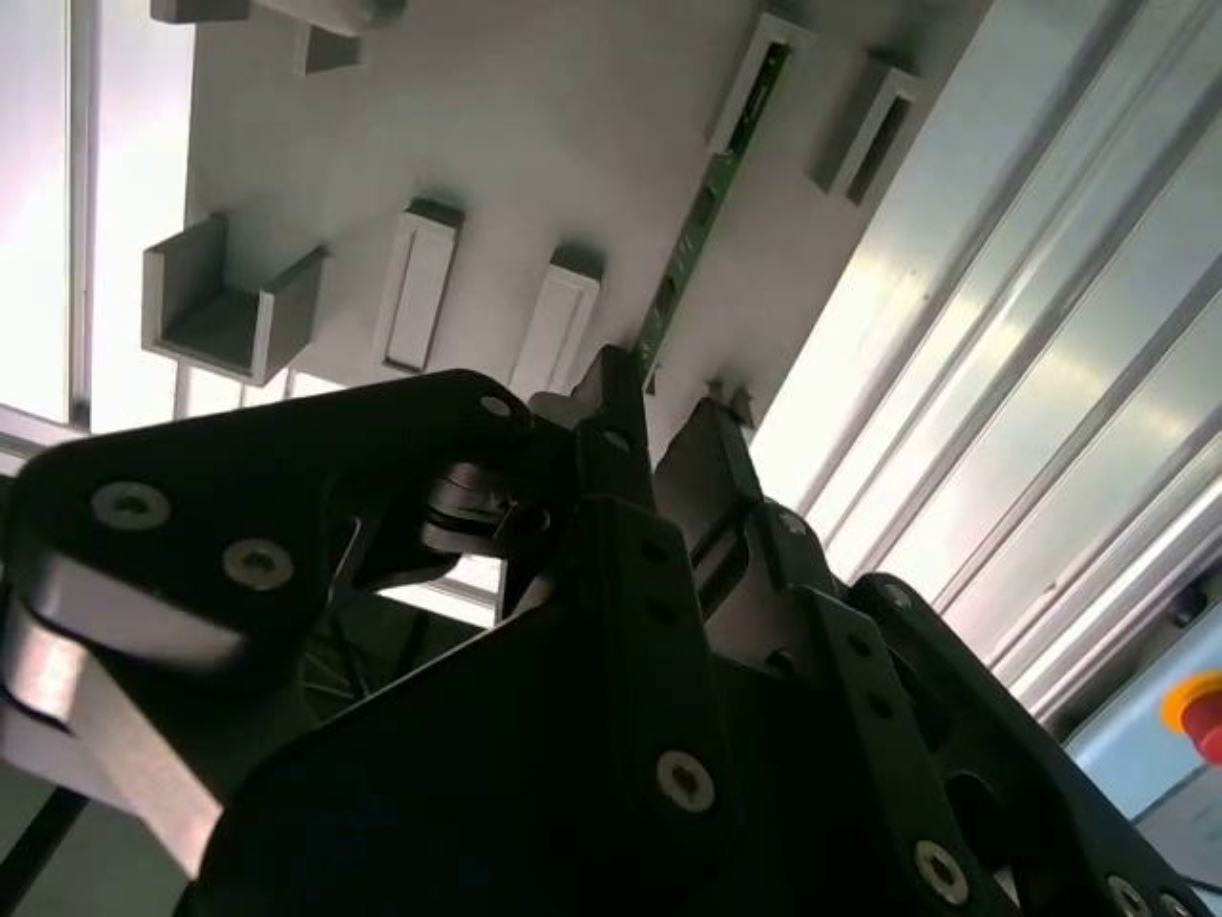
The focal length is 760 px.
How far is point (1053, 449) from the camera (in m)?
0.281
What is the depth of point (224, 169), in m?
0.235
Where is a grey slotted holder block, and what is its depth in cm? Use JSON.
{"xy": [243, 335], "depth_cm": 24.2}
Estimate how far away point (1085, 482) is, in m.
0.288
